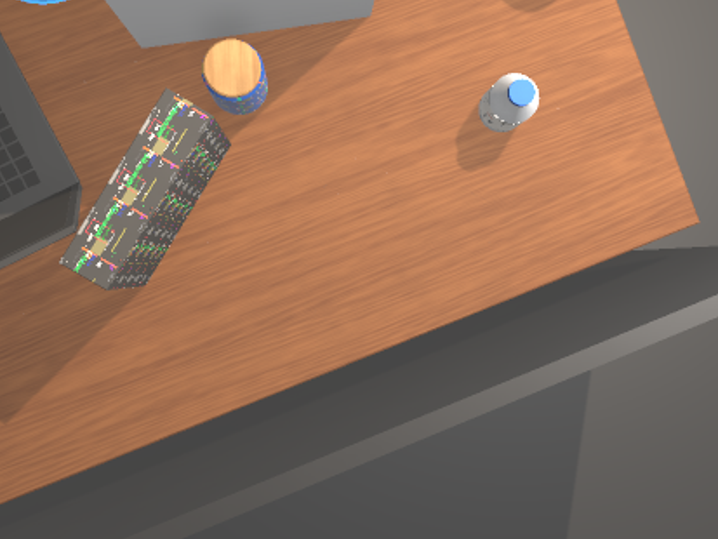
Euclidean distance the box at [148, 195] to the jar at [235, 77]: 21 centimeters
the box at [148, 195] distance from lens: 122 centimeters
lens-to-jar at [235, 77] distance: 136 centimeters
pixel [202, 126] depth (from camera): 122 centimeters
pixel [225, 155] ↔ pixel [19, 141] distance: 24 centimeters
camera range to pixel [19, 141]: 148 centimeters
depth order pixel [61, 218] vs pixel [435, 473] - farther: pixel [435, 473]
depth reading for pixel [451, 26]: 151 centimeters
